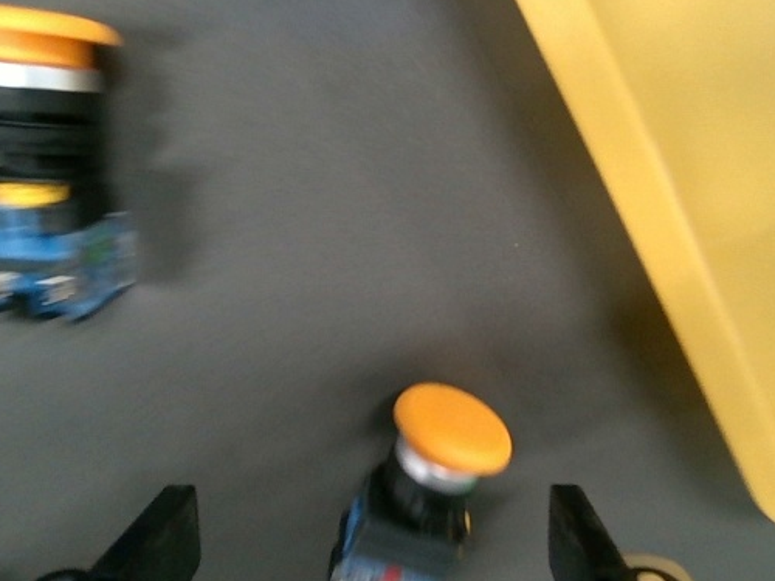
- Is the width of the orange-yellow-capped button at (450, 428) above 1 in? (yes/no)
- yes
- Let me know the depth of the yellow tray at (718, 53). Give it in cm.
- approximately 18.0 cm
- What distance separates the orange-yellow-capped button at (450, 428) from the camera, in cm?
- approximately 18.0 cm
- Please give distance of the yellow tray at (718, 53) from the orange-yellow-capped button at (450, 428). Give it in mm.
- approximately 139 mm
